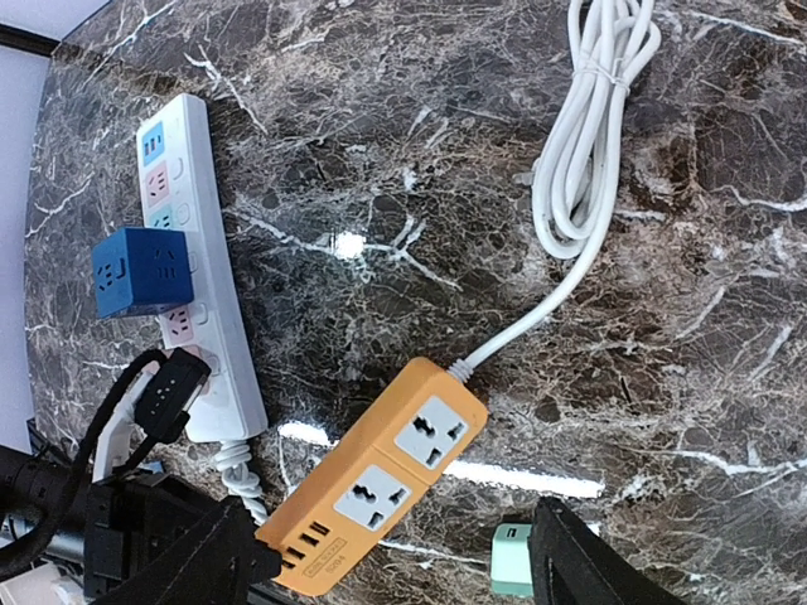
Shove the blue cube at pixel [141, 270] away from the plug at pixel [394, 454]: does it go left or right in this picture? left
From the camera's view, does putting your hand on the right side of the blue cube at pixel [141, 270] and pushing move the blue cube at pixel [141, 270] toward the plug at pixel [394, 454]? no
